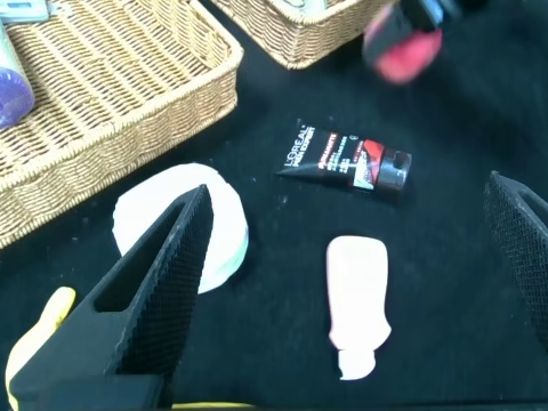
> How much jaw opening does the tube at (344, 160) require? Report lengths in inches.
It measures about 2 inches.
> Report the longest visible dimension of the tube at (344, 160). Report lengths in inches.
Probably 5 inches.
> Tell me the distance from the viewpoint to the tube at (344, 160). Report lengths in inches.
14 inches from the camera.
